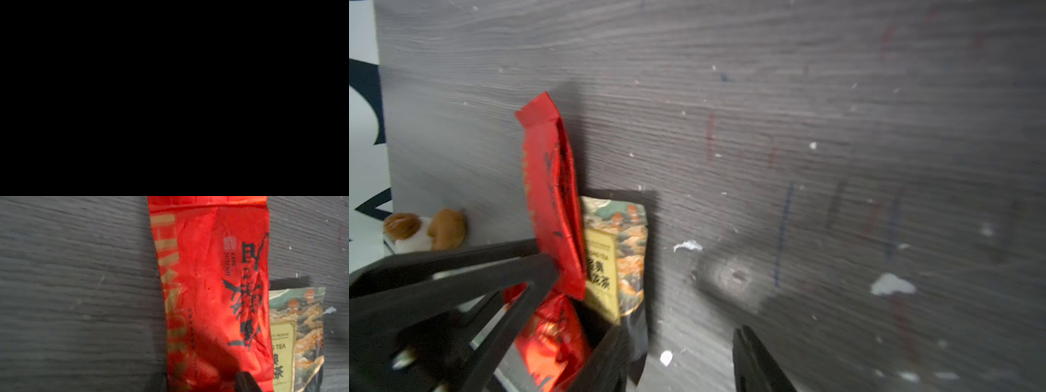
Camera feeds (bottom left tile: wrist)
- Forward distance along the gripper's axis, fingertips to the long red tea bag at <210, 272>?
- 1 cm
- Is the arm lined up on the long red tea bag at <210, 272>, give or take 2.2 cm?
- No
